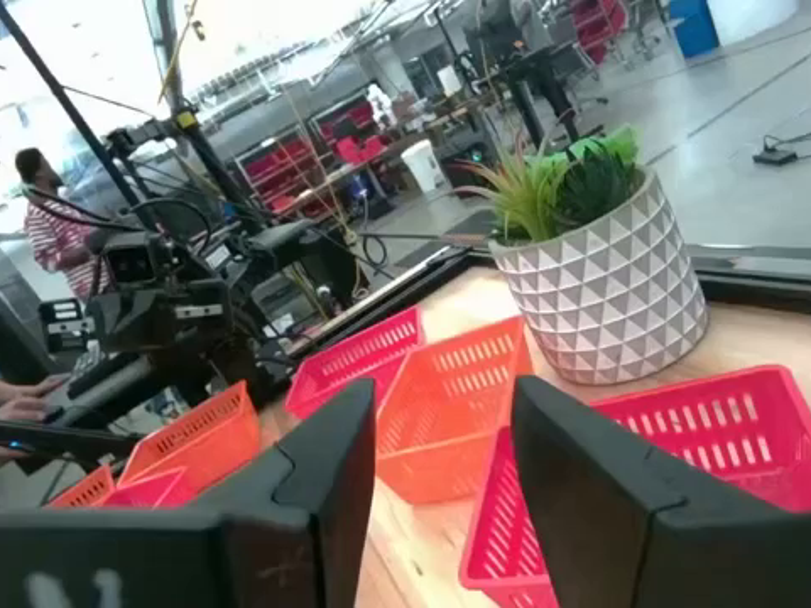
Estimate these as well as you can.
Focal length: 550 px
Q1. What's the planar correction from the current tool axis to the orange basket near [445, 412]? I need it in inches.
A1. The gripper should go 1.5in right and 7.9in down.

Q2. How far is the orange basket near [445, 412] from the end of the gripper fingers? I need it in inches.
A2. About 15.0in from the orange basket near [445, 412].

